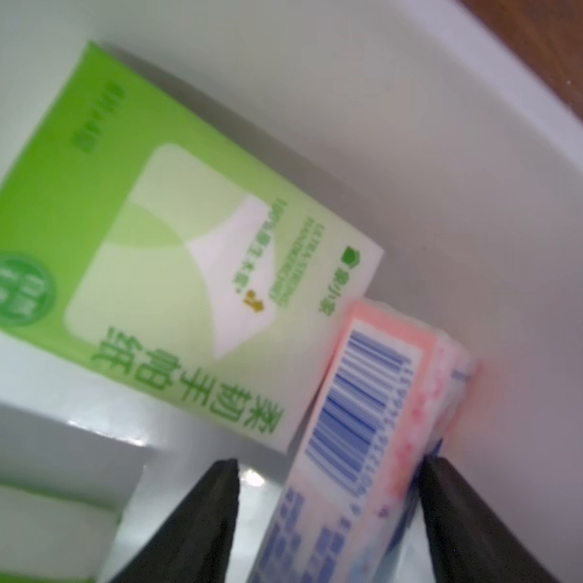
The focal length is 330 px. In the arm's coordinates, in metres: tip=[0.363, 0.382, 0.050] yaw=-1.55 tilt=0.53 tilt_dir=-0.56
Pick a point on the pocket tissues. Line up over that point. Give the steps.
Pocket tissues: pixel (147, 242)
Spot straight below the gripper: (331, 482)
Gap right in the picture ~ -0.046 m
Gap up in the picture ~ 0.061 m
Picture right, in the arm's axes = (cos(yaw), sin(yaw)) = (cos(-1.55), sin(-1.55)) = (0.021, -1.000)
Picture up, in the arm's axes = (-sin(yaw), cos(yaw)) = (1.000, 0.021)
Move = gap right * picture right + gap up * picture up = -0.046 * (0.021, -1.000) + 0.061 * (1.000, 0.021) = (0.060, 0.047) m
Goal = tip + move = (0.363, 0.382) + (0.060, 0.047) = (0.423, 0.429) m
Length of the move = sqrt(0.060**2 + 0.047**2) = 0.076 m
Lined up to begin with (within 0.02 m)? 0.076 >= 0.02, so no
